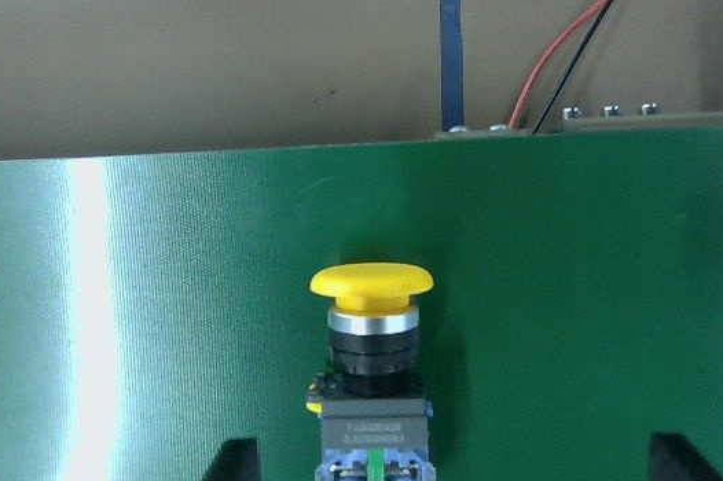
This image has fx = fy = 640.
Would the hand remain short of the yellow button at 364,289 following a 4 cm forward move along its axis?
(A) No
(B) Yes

(B) Yes

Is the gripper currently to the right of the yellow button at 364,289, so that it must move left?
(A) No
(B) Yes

(B) Yes

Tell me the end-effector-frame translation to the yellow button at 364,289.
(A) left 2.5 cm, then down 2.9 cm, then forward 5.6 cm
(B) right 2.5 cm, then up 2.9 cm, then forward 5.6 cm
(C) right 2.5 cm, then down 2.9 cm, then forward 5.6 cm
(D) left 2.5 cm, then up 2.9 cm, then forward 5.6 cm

(D) left 2.5 cm, then up 2.9 cm, then forward 5.6 cm

